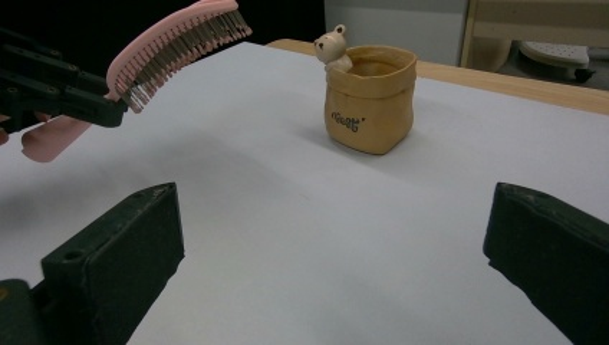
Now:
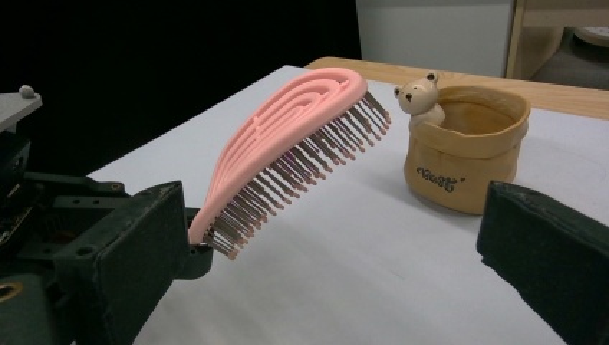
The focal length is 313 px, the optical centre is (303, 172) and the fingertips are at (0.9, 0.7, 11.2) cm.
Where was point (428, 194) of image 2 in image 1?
[341, 138]
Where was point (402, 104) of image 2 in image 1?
[318, 53]
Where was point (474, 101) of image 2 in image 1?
[382, 60]
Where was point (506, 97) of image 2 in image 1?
[403, 54]
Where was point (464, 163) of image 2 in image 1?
[364, 103]
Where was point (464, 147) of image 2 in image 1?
[362, 88]
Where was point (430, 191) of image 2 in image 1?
[341, 134]
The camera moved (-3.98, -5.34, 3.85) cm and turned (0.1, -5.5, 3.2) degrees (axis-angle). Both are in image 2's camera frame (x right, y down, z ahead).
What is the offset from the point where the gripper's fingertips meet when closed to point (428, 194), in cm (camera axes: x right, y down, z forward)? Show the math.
In image 1: (341, 138)
Lens distortion: small
Without the rotation = (341, 138) rotated by (-0.1, 5.5, -3.2) degrees = (370, 135)
Parallax in y = 135 − 194 = -59 px
Pixels from centre = 135 − 172 = -37 px
Depth = (focal length × move down − pixels from centre × move ahead) ÷ parallax = (313 × (-5.34) − (-37) × 3.85) ÷ (-59) = (-1671.42 − (-142.45)) ÷ (-59) = -1528.97 ÷ (-59) = 25.9 cm
Right of the camera = (x − centre x) × depth ÷ focal length = (428 − 303) × 25.9 ÷ 313 = 10.3 cm
Down from the camera = (y − centre y) × depth ÷ focal length = (194 − 172) × 25.9 ÷ 313 = 1.8 cm
From the fingertips = (right, down, depth) − fingertips = (10.3, 1.8, 25.9) − (0.9, 0.7, 11.2) = (9.4, 1.1, 14.7) cm
Would the fingertips close on that exact spot? no
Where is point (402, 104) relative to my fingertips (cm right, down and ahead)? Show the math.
In image 1: (318, 53)
Lens distortion: small
Without the rotation = (318, 53) rotated by (-0.1, 5.5, -3.2) degrees = (342, 51)
Parallax in x = 342 − 402 = -60 px
Pixels from centre = 342 − 303 = 39 px
Depth = (focal length × move right − pixels from centre × move ahead) ÷ parallax = (313 × (-3.98) − 39 × 3.85) ÷ (-60) = (-1245.74 − 150.15) ÷ (-60) = -1395.89 ÷ (-60) = 23.3 cm
Right of the camera = (x − centre x) × depth ÷ focal length = (402 − 303) × 23.3 ÷ 313 = 7.4 cm
Down from the camera = (y − centre y) × depth ÷ focal length = (104 − 172) × 23.3 ÷ 313 = -5.1 cm
From the fingertips = (right, down, depth) − fingertips = (7.4, -5.1, 23.3) − (0.9, 0.7, 11.2) = (6.5, -5.8, 12.1) cm
Would the fingertips close on that exact spot? no
